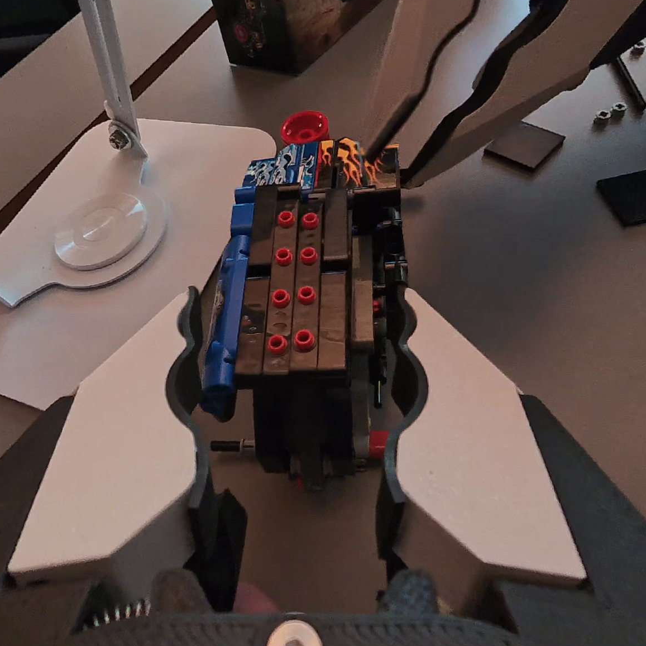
(1) Point (460, 85) and point (191, 518): which of them is farther from the lens? Tell me briefly.
Solution: Farther: point (460, 85)
(2) How much farther into the scene does point (556, 320) lie than point (87, 463)? Tell me briefly.
Solution: It's 14.5 centimeters deeper.
(3) Along the viewing direction, how far away is point (379, 362)? Tell me briefly.
Solution: That's 17.6 centimeters.
(4) What depth does the camera see point (548, 625) at? Tell me briefly.
Solution: Looks like 5.5 centimeters.
(5) Would you say point (212, 204) sits under 48 centimeters away from the camera?
Solution: Yes.
(6) How far apart, point to point, are point (87, 463) and point (379, 362)? Tell me briefly.
Solution: Best guess: 12.1 centimeters.
